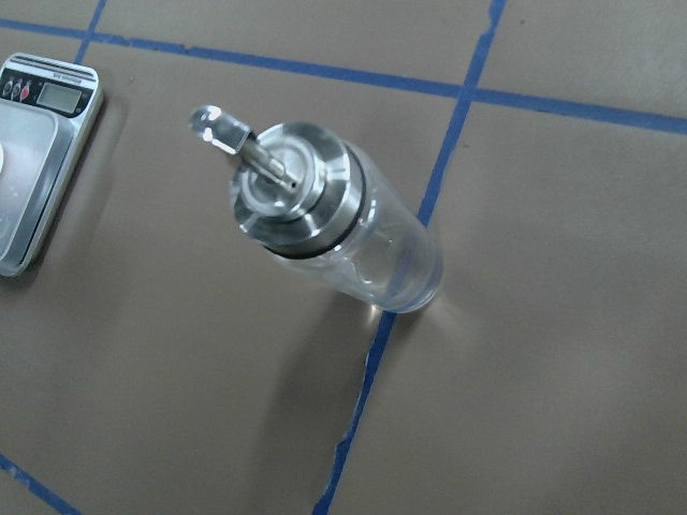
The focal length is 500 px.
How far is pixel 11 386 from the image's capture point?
0.44m

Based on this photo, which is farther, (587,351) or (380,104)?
(380,104)

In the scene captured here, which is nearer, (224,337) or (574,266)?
(574,266)

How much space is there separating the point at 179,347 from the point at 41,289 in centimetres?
16.6

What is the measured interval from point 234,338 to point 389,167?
0.17 meters

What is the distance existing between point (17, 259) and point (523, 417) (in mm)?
428

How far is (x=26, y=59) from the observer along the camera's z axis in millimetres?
495

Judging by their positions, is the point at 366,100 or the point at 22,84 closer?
the point at 366,100

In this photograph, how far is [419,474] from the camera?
1.007 feet

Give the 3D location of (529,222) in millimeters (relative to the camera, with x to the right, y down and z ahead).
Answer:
(117, -21, 314)

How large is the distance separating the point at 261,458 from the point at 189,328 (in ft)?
0.37

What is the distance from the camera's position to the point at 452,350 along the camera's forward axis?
31.5cm

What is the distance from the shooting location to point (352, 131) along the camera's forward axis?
0.37 metres

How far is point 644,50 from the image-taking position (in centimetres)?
30.9

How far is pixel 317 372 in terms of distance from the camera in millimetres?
343

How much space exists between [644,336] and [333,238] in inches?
7.97

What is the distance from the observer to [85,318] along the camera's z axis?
16.80 inches

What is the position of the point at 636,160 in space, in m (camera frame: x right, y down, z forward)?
(0.176, -0.058, 0.299)

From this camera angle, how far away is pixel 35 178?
432 millimetres

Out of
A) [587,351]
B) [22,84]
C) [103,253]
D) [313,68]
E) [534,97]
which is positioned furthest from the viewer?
[22,84]

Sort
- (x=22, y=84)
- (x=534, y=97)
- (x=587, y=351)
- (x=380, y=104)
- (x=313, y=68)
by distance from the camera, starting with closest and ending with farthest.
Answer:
(x=587, y=351) < (x=534, y=97) < (x=380, y=104) < (x=313, y=68) < (x=22, y=84)

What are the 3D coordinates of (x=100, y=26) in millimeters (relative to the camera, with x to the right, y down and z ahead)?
(-245, -230, 496)

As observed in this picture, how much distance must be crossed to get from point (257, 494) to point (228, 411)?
0.196ft
